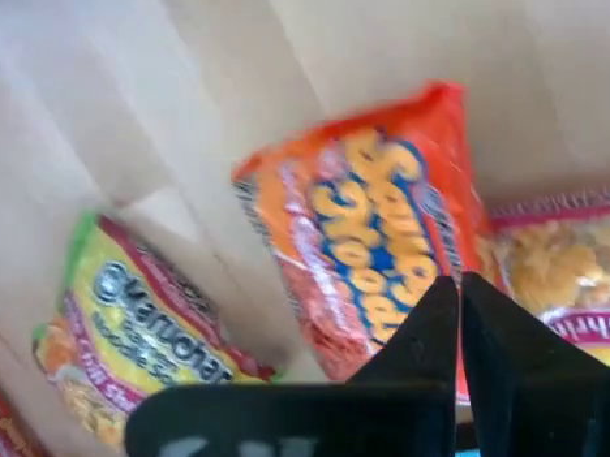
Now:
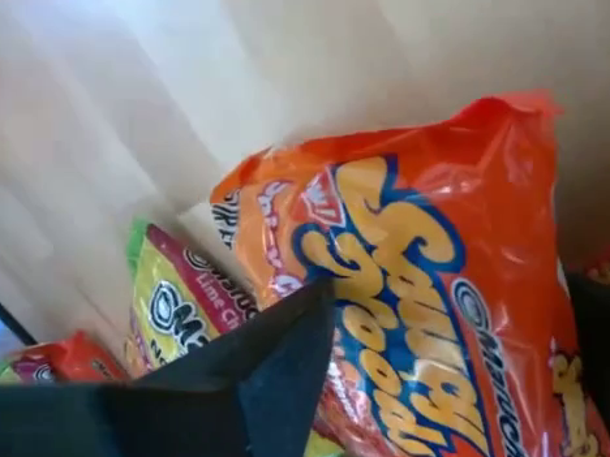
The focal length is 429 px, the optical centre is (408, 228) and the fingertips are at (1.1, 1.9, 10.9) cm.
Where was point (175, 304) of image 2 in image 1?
[123, 278]
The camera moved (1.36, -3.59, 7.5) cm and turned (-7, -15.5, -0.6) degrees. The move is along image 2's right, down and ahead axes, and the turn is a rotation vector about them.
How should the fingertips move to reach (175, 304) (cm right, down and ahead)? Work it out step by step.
Match in image 1: (123, 278)
Lens distortion: small
Without the rotation = (123, 278) rotated by (7, 15.5, 0.6) degrees = (269, 220)
Disparity in x = 269 − 175 = 94 px
Pixels from centre = 269 − 408 = -139 px
Depth = (focal length × move right − pixels from centre × move ahead) ÷ disparity = (429 × 1.36 − (-139) × 7.5) ÷ 94 = (583.44 − (-1042.5)) ÷ 94 = 1625.94 ÷ 94 = 17.3 cm
Right of the camera = (x − centre x) × depth ÷ focal length = (175 − 408) × 17.3 ÷ 429 = -9.4 cm
Down from the camera = (y − centre y) × depth ÷ focal length = (304 − 228) × 17.3 ÷ 429 = 3.1 cm
From the fingertips = (right, down, depth) − fingertips = (-9.4, 3.1, 17.3) − (1.1, 1.9, 10.9) = (-10.5, 1.2, 6.4) cm
If I closed now, would that point be between the fingertips? no
